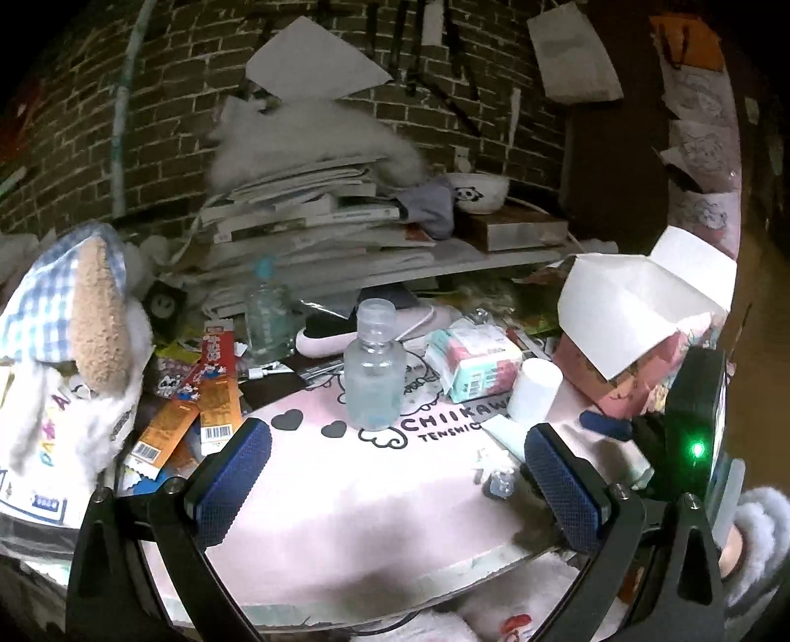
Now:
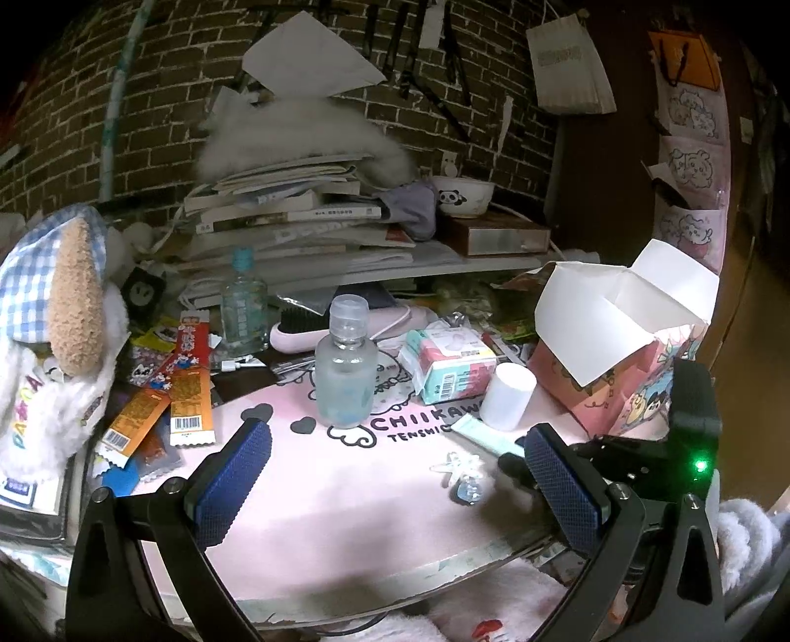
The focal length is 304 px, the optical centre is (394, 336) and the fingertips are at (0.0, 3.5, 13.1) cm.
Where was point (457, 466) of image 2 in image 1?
[488, 462]
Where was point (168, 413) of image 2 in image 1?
[197, 423]
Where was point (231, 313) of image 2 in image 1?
[256, 321]
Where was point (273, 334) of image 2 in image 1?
[299, 339]
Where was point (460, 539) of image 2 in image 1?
[491, 535]
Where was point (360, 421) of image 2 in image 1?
[390, 422]
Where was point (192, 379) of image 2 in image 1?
[220, 388]
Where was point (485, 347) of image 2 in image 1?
[510, 343]
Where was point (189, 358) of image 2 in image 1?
[216, 368]
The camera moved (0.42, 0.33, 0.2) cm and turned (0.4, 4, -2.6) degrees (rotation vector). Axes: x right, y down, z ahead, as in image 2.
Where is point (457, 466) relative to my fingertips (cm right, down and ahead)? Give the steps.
Same point in image 1: (488, 462)
Lens distortion: small
Corrected for the turn = (488, 462) rotated by (-0.4, -4, 2.6) degrees = (460, 466)
Parallax in x = 460 − 457 = 3 px, too small to triangulate
Depth ≈ 22.0 cm
Right of the camera ≈ 4.9 cm
Down from the camera ≈ 10.2 cm
From the fingertips = (right, down, depth) − fingertips = (4.9, 10.2, 22.0) − (0.0, 3.5, 13.1) = (4.9, 6.7, 8.9) cm
Would the fingertips close on that exact spot? no
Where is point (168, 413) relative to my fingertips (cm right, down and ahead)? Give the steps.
Same point in image 1: (197, 423)
Lens distortion: too large to triangulate
Depth ≈ 20.0 cm
Right of the camera ≈ -19.2 cm
Down from the camera ≈ 6.5 cm
From the fingertips = (right, down, depth) − fingertips = (-19.2, 6.5, 20.0) − (0.0, 3.5, 13.1) = (-19.2, 3.0, 6.9) cm
Would the fingertips close on that exact spot? no
